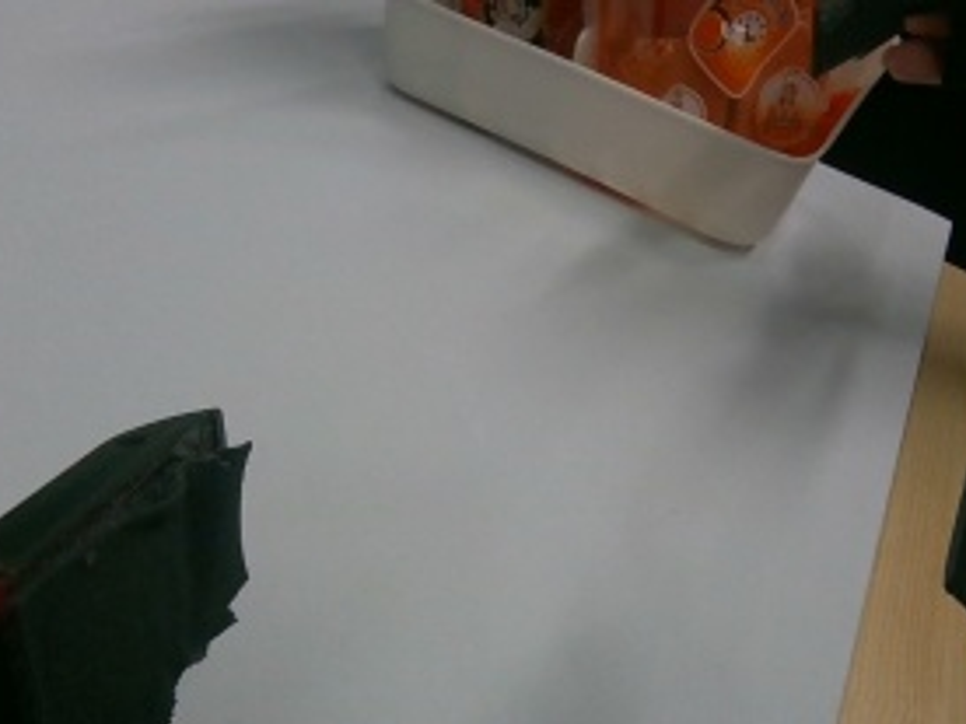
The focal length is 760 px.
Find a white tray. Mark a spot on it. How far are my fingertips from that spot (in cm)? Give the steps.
Where the fingertips would meet: pixel (586, 470), depth ~ 11.4 cm
White tray: pixel (698, 173), depth ~ 33.7 cm
Ahead = object depth - fingertip depth = 33.7 - 11.4 = 22.3 cm
Right of the fingertips ~ 6.9 cm
Down from the fingertips ~ -11.7 cm
Distance = sqrt(ahead**2 + right**2 + down**2) = sqrt(22.3**2 + 6.9**2 + (-11.7)**2) = 26.1 cm
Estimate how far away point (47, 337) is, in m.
0.21
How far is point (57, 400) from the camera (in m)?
0.19
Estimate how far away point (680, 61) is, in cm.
33.5
